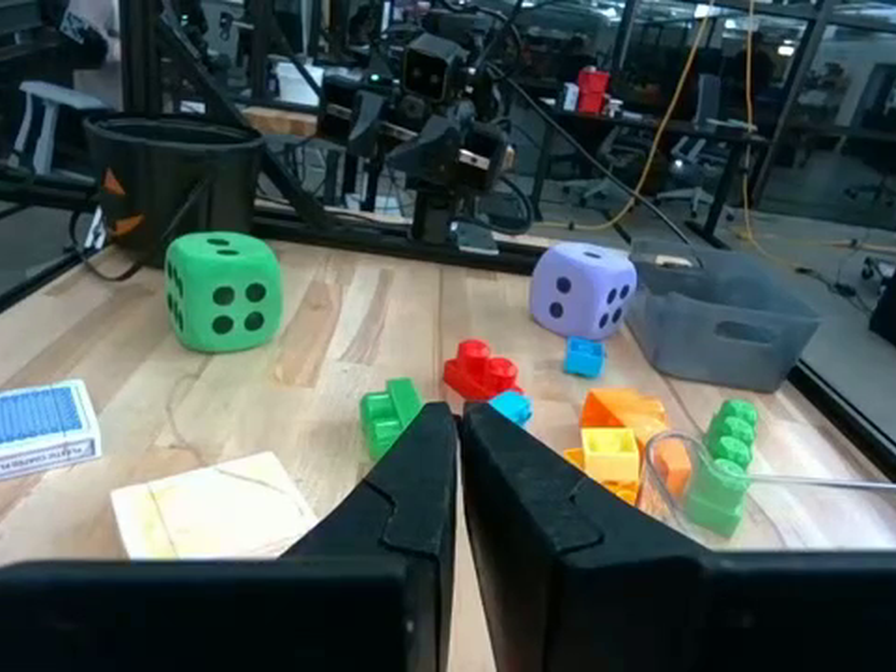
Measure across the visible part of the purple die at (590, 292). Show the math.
Real size ≈ 9.7 cm
Endpoints: (533, 281), (628, 300)
Size in the image = √((628 - 533)² + (300 - 281)²) = 97 px
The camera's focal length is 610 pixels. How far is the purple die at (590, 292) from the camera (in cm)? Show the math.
Depth = focal length · real size / size in the image = 610 · 9.7 / 97 = 61.0 cm
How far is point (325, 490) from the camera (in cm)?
37.7
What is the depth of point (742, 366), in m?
0.540
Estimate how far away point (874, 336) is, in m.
3.017
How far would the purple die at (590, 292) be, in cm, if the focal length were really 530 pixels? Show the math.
Depth = focal length · real size / size in the image = 530 · 9.7 / 97 = 53.0 cm
